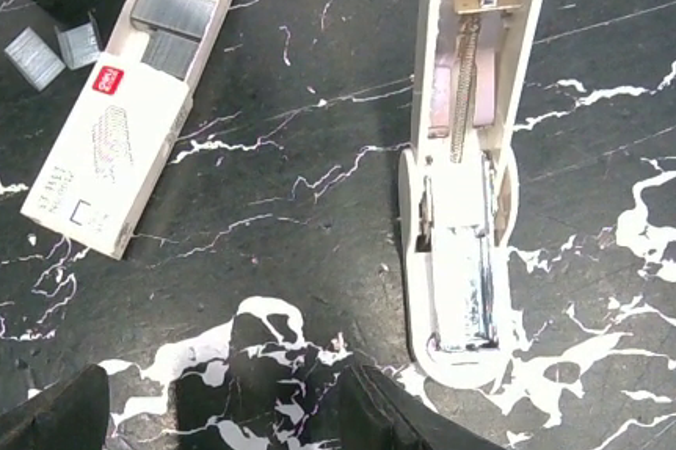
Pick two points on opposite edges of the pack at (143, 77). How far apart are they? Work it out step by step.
Real size: about 3.0 cm
Edge pixels: (99, 56), (192, 102)
Size in pixels = sqrt((192 - 99)^2 + (102 - 56)^2) = 104 px
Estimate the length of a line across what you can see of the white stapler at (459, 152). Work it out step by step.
Real size: about 2.7 cm
Edge pixels: (410, 148), (514, 158)
Size in pixels = sqrt((514 - 410)^2 + (158 - 148)^2) = 104 px
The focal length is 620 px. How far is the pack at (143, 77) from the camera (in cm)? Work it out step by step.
Depth = focal length * real size / size in pixels = 620 * 3.0 / 104 = 17.9 cm
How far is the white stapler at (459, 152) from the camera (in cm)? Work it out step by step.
Depth = focal length * real size / size in pixels = 620 * 2.7 / 104 = 16.1 cm
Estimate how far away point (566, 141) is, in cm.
17.8
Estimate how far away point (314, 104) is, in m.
0.189
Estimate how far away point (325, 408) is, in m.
0.181
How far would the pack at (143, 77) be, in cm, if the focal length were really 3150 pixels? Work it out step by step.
Depth = focal length * real size / size in pixels = 3150 * 3.0 / 104 = 90.9 cm
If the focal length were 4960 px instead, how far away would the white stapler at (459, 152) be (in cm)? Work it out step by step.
Depth = focal length * real size / size in pixels = 4960 * 2.7 / 104 = 128.8 cm
